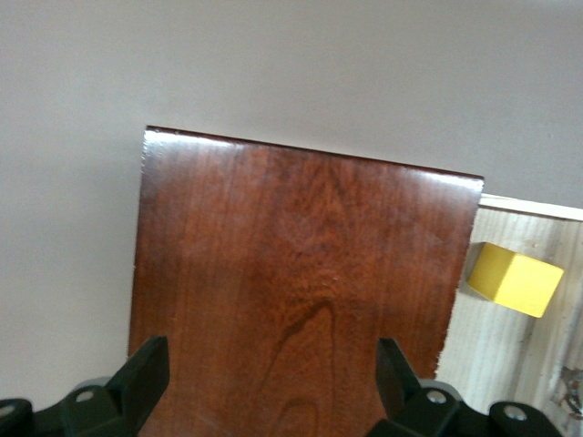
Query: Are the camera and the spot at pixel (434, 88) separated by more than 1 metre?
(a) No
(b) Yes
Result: (a)
